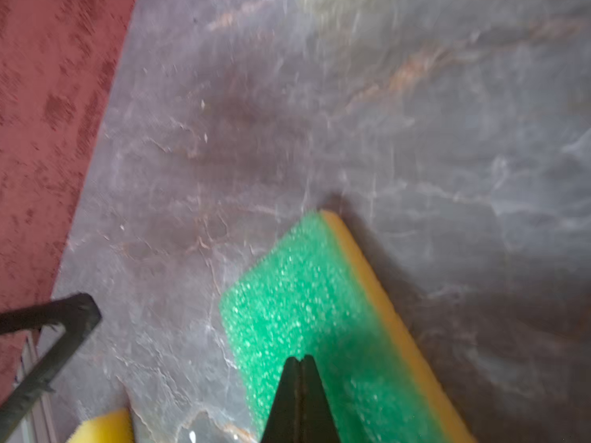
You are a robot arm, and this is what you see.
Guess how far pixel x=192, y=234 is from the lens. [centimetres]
19.1cm

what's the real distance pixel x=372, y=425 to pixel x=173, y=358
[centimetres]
14.7cm

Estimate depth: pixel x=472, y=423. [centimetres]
8.5cm

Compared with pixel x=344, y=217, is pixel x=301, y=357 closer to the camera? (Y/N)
Y

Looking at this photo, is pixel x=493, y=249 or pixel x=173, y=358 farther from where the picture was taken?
pixel x=173, y=358

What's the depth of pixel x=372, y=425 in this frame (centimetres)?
8.3cm

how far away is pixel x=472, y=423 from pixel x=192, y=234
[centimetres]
17.5cm

